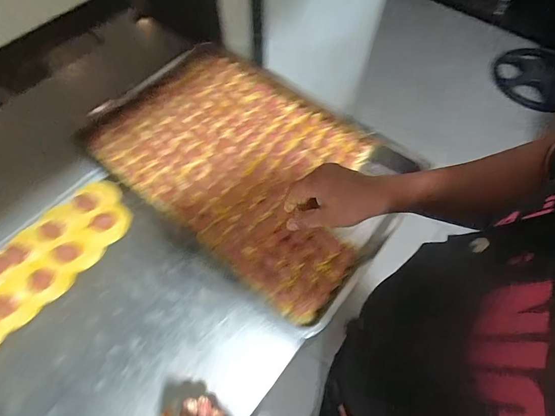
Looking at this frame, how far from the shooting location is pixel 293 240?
1.786 feet

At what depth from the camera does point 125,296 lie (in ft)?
1.758

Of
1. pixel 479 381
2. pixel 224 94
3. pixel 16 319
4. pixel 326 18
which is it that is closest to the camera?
pixel 479 381

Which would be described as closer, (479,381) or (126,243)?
(479,381)

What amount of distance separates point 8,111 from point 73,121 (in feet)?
0.502

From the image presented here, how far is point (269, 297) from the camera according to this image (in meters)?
0.503

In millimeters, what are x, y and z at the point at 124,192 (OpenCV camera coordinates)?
(-276, -28, 593)

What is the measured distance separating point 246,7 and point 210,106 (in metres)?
0.227

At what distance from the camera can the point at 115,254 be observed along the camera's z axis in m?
0.564

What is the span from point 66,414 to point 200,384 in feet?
0.609

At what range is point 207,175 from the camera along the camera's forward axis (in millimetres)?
605

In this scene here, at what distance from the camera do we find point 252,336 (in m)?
0.500

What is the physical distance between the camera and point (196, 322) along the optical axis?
0.516m

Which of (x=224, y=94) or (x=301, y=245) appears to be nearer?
(x=301, y=245)

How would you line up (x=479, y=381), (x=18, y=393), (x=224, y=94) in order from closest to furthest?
(x=479, y=381), (x=18, y=393), (x=224, y=94)

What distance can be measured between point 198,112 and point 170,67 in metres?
0.136

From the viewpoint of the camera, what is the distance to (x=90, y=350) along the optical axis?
0.494m

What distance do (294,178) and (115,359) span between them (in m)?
0.411

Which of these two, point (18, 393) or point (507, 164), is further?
point (18, 393)

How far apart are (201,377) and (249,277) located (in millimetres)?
159

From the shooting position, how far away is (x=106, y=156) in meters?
0.617

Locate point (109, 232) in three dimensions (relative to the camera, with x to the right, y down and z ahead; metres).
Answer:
(-0.296, 0.044, 0.578)

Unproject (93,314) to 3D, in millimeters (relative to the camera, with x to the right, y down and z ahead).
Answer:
(-291, 169, 519)
